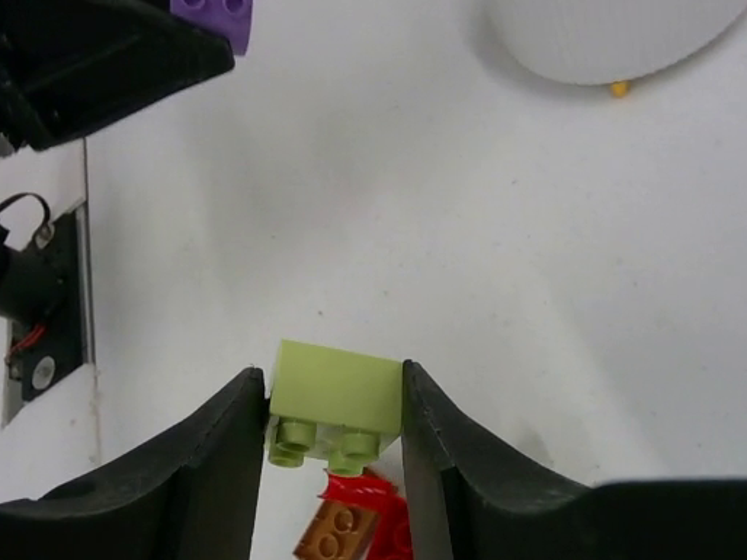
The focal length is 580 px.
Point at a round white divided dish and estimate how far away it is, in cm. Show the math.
Location: (582, 16)
Edge pixels: (490, 17), (736, 17)
Span in the image = 736 - 490 = 246 px
True span ~ 12.3 cm
Distance from the camera = focal length * true span / span in the image = 580 * 12.3 / 246 = 29.0 cm
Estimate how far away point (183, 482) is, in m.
0.08
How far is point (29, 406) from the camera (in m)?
0.51
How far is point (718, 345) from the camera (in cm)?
25.7
